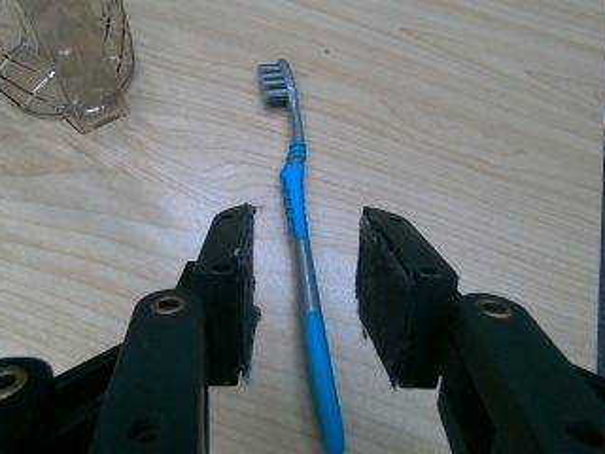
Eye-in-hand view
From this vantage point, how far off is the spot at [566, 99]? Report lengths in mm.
243 millimeters
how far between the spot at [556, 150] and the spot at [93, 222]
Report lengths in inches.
9.2 inches
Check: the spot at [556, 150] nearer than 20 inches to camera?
yes
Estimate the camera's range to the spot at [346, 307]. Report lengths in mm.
170 millimeters
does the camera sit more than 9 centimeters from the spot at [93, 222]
yes
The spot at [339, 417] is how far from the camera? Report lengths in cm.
14.1 centimeters
